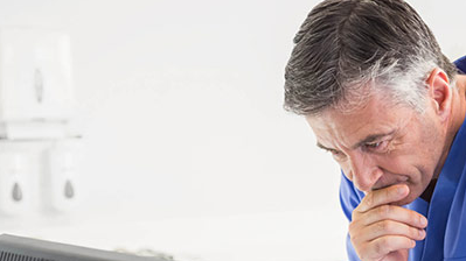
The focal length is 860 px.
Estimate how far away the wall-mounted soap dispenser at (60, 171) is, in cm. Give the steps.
Edges: (62, 140), (62, 212)
Real span ≈ 31.7 cm
Span in the image = 212 - 140 = 72 px
Distance from the camera = focal length × real span / span in the image = 860 × 31.7 / 72 = 378.6 cm
